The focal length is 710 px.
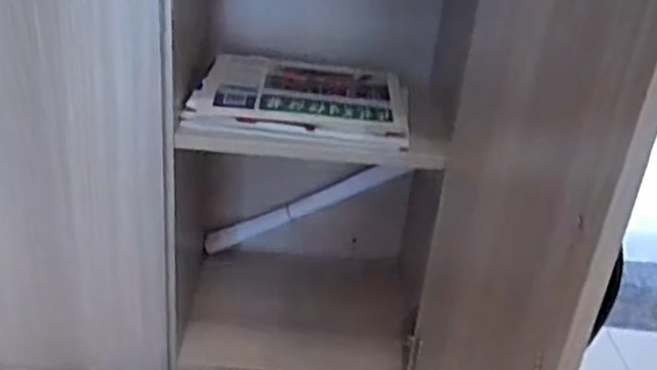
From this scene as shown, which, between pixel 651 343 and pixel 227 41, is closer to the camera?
pixel 227 41

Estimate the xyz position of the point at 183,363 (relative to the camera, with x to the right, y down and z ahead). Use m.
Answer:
(-0.261, 0.321, 1.272)

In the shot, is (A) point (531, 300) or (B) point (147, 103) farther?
(B) point (147, 103)

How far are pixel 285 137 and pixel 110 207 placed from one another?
0.805 feet

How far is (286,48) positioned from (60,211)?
486 millimetres

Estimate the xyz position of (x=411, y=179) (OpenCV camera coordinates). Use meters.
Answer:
(0.145, -0.010, 1.246)

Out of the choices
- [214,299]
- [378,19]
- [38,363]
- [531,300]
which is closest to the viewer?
[531,300]

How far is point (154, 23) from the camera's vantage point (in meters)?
0.80

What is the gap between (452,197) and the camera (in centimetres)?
86.6

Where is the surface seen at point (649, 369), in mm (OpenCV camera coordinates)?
(591, 339, 1345)

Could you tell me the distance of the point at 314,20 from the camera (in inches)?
46.39

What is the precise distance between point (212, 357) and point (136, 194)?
49.5 centimetres

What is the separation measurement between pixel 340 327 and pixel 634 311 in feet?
2.04

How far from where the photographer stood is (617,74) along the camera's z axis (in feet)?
1.62

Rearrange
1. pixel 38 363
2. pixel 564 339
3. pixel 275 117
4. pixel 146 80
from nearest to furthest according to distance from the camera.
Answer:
pixel 564 339 → pixel 146 80 → pixel 275 117 → pixel 38 363

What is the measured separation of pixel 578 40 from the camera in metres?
0.56

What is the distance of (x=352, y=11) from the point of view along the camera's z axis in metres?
1.16

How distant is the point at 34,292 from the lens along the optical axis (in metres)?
0.97

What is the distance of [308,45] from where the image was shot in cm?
119.7

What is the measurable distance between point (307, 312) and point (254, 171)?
300 millimetres

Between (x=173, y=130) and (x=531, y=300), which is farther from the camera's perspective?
(x=173, y=130)

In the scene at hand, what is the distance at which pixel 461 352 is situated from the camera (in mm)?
808

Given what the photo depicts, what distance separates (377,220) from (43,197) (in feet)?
2.02
